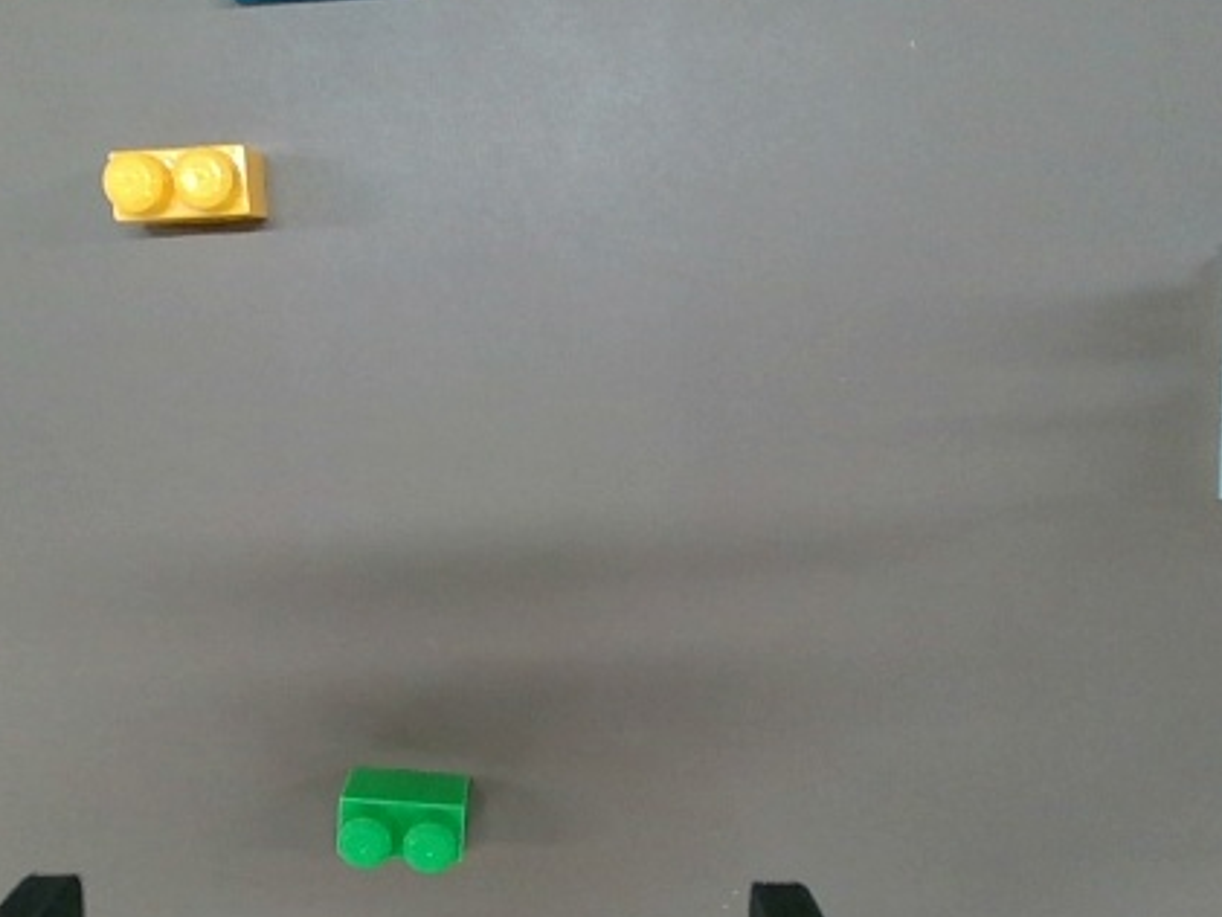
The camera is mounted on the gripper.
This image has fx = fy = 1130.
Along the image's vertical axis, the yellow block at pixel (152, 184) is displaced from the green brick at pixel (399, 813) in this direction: up.
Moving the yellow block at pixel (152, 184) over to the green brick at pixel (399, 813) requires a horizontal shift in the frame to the right.
